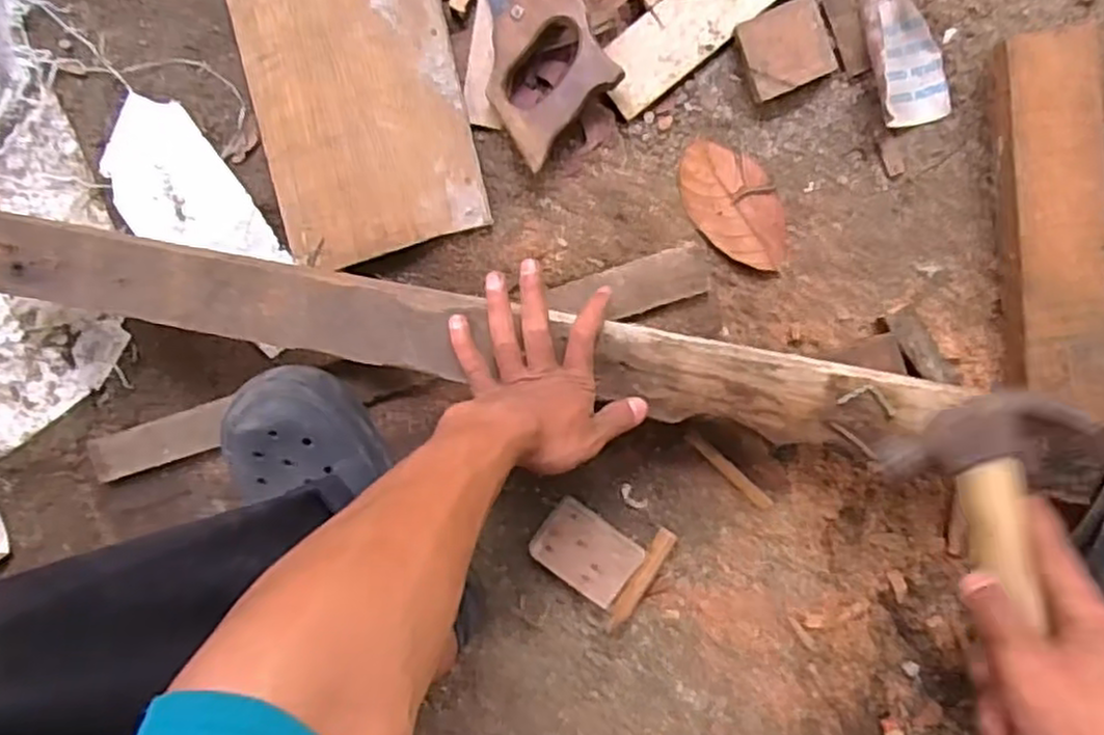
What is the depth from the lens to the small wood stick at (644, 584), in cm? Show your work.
Edge pixels: (671, 531), (609, 631)
Physical size parallel to the image plane ≈ 9.7 cm
Size in the image = √((671 − 609)² + (631 − 531)²) = 118 px
Focal length ≈ 760 px
Depth = focal length × physical size ÷ size in the image = 760 × 9.7 ÷ 118 = 62.5 cm
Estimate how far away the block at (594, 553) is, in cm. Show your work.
Edge pixels: (543, 522), (627, 581)
Physical size parallel to the image plane ≈ 8.5 cm
Size in the image = √((627 − 543)² + (581 − 522)²) = 103 px
Depth = focal length × physical size ÷ size in the image = 760 × 8.5 ÷ 103 = 62.7 cm
